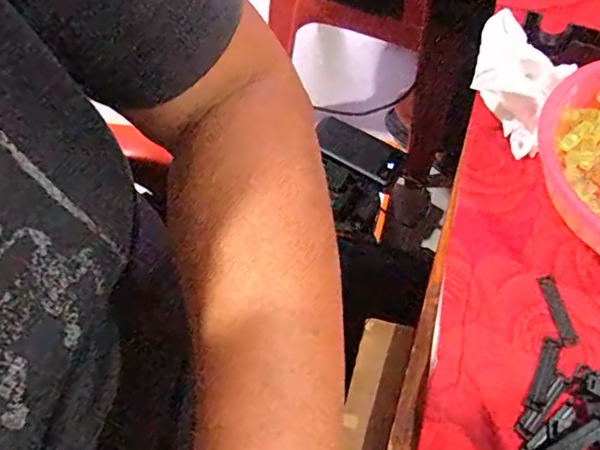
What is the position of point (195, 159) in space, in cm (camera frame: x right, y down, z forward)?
(-4.3, -2.9, 23.2)

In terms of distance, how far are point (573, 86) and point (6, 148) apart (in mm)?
350

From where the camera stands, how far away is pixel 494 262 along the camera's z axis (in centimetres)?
33.6

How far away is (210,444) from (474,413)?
171 mm

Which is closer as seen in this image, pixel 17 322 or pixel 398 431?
pixel 17 322

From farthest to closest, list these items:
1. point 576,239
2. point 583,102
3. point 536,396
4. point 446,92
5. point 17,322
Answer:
point 446,92
point 583,102
point 576,239
point 536,396
point 17,322

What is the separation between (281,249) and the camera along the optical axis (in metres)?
0.212

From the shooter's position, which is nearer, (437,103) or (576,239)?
(576,239)

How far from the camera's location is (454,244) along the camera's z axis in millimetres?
343

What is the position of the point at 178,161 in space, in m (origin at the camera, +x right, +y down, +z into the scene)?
(-0.052, -0.029, 0.239)

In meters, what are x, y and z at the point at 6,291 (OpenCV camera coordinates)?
(-0.101, 0.023, 0.202)

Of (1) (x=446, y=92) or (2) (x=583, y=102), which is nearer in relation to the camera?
(2) (x=583, y=102)

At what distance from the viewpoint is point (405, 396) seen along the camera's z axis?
30.8 centimetres

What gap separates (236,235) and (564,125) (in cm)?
27.5

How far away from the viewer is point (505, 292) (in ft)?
1.073

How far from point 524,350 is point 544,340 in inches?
0.59

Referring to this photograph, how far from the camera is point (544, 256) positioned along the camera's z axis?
0.336 meters

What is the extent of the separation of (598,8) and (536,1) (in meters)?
0.070

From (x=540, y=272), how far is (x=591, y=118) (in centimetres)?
12.8

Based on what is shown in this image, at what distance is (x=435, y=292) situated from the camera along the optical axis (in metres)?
0.331

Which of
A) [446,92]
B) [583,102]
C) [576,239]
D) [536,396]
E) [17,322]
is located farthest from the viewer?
[446,92]

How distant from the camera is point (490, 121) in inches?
15.13

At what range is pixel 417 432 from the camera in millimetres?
295
